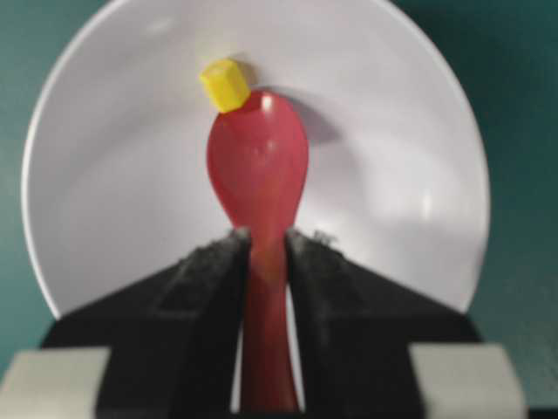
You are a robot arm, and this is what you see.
depth of pixel [200, 151] 23.0 centimeters
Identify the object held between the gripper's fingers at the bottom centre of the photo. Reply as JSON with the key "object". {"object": "red spoon"}
How far away from the viewer does the bowl located at [392, 157] sit? 21.0 centimeters
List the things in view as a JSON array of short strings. ["white bowl", "red spoon", "small yellow block", "black gripper fingers", "dark green surface"]
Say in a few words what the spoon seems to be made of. Smooth, shiny plastic
Depth estimate for pixel [97, 274], please. 20.9 centimeters
